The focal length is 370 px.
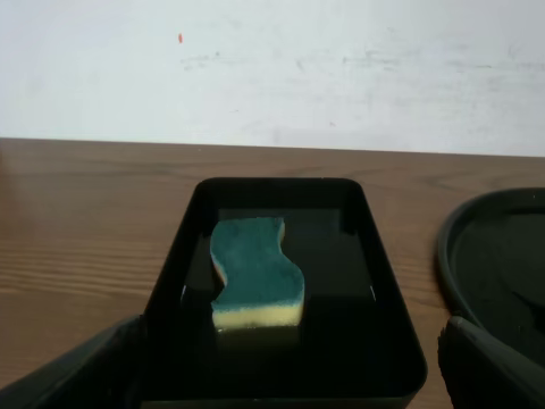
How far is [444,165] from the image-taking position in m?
0.549

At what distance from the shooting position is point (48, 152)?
608 mm

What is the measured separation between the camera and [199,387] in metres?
0.253

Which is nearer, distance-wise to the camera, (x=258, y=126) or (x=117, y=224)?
(x=117, y=224)

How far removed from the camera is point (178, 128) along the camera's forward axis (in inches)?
24.37

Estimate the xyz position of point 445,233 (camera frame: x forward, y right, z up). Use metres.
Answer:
(0.368, 0.179, -0.030)

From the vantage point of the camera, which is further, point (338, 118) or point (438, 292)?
point (338, 118)

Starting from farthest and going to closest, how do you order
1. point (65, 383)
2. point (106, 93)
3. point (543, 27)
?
point (106, 93) → point (543, 27) → point (65, 383)

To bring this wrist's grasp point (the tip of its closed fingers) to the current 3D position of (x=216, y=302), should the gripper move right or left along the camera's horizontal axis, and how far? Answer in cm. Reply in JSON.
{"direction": "left", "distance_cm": 4.7}

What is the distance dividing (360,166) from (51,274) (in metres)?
0.409

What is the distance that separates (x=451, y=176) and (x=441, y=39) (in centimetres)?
19.5

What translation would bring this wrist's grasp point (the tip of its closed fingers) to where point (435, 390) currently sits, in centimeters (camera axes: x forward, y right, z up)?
(15.1, 10.7, -9.5)

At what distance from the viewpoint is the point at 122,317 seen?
1.021 ft

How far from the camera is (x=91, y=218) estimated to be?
44.2 cm

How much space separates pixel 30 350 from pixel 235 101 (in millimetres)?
422

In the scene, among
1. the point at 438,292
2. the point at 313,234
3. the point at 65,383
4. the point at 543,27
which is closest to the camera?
the point at 65,383

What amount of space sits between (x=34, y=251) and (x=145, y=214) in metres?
0.115

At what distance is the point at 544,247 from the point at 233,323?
335mm

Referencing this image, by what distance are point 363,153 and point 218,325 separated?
1.313 ft

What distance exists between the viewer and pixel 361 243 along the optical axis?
384mm

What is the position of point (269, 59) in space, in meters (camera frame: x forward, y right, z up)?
(0.546, -0.003, 0.214)

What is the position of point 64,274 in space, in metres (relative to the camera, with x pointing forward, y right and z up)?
(0.359, -0.196, -0.066)

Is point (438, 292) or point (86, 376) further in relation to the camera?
point (438, 292)

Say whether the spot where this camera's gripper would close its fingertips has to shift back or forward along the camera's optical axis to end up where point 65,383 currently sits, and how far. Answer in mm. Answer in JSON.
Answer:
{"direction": "back", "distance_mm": 30}

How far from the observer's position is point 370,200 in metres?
0.467

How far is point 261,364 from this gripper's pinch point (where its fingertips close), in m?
0.192

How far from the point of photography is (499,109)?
54.5 cm
